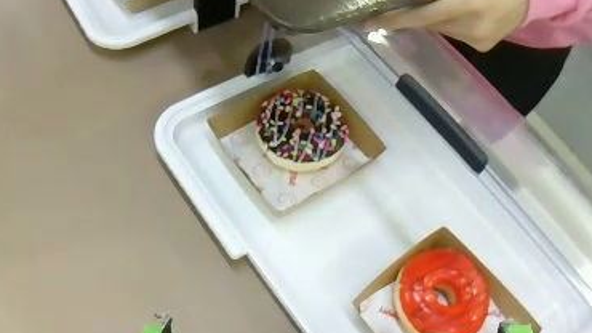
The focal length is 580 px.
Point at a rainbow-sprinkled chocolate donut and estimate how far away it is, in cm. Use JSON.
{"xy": [300, 125], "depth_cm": 58.9}
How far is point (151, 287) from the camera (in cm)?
51.3
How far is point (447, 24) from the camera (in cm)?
44.5
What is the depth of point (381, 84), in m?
0.681
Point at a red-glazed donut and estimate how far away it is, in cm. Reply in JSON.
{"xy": [439, 272], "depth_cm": 52.6}
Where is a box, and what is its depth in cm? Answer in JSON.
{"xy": [239, 112], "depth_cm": 60.3}
